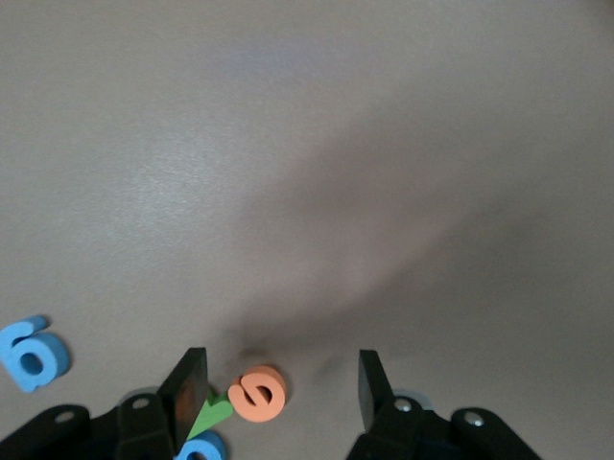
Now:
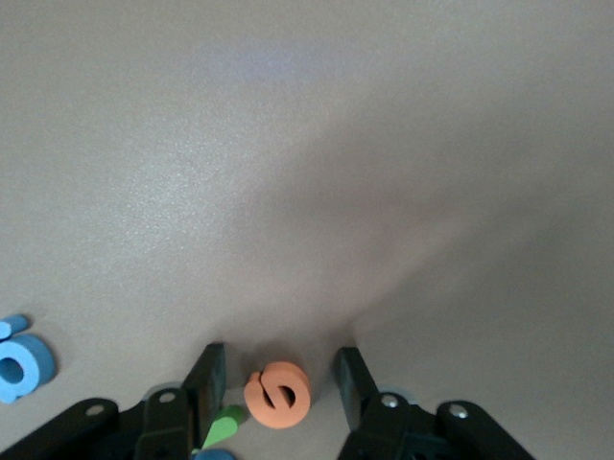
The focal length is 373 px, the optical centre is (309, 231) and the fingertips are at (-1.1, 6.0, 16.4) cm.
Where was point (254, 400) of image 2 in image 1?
[237, 398]
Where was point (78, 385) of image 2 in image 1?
[89, 378]
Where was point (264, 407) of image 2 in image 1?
[245, 404]
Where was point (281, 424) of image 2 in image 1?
[261, 417]
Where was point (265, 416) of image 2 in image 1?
[247, 411]
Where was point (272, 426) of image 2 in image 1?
[254, 420]
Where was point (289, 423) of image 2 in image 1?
[268, 416]
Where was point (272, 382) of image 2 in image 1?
[251, 384]
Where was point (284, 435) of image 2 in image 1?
[265, 426]
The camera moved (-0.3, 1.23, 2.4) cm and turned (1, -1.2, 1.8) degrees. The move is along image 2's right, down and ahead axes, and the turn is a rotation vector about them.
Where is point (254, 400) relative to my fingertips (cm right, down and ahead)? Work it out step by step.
Match in image 1: (237, 398)
Lens distortion: small
Without the rotation = (237, 398) rotated by (-1, 1.2, -1.8) degrees = (250, 407)
Shift in y = 407 − 400 = 7 px, too small to triangulate
Depth by eye ≈ 14.4 cm
Right of the camera = (x − centre x) × depth / focal length = (254 − 309) × 14.4 / 373 = -2.1 cm
Down from the camera = (y − centre y) × depth / focal length = (400 − 231) × 14.4 / 373 = 6.5 cm
Offset = (right, down, depth) − fingertips = (-2.1, 6.5, 14.4) − (-1.1, 6.0, 16.4) = (-1.0, 0.5, -2.0) cm
Between the fingers? yes
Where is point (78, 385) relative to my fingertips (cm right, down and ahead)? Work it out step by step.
Match in image 1: (89, 378)
Lens distortion: small
Without the rotation = (89, 378) rotated by (-1, 1.2, -1.8) degrees = (103, 390)
Shift in x = 103 − 78 = 25 px
Pixels from centre = 103 − 309 = -206 px
Depth = (focal length × move right − pixels from centre × move ahead) / shift = (373 × (-0.3) − (-206) × 2.4) / 25 = (-111.9 − (-494.4)) / 25 = 382.5 / 25 = 15.3 cm
Right of the camera = (x − centre x) × depth / focal length = (78 − 309) × 15.3 / 373 = -9.5 cm
Down from the camera = (y − centre y) × depth / focal length = (385 − 231) × 15.3 / 373 = 6.3 cm
Offset = (right, down, depth) − fingertips = (-9.5, 6.3, 15.3) − (-1.1, 6.0, 16.4) = (-8.4, 0.3, -1.1) cm
Between the fingers? no
